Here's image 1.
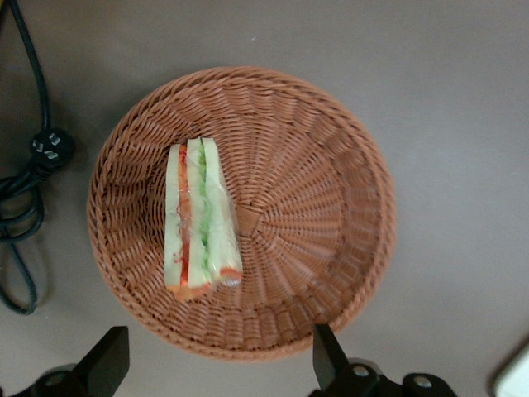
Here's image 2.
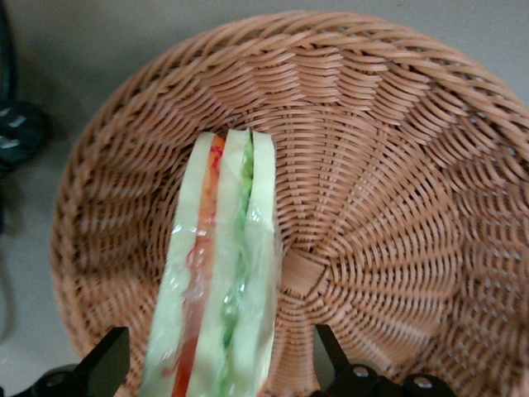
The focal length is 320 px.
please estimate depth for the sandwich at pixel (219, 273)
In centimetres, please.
15.5
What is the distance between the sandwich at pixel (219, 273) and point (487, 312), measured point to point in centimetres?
17.2
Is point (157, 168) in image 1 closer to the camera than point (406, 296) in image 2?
No.
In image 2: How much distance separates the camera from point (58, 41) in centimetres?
20.8
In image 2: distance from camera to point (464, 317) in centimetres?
21.3
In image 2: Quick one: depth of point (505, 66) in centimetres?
18.9
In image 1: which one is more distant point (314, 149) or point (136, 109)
point (314, 149)
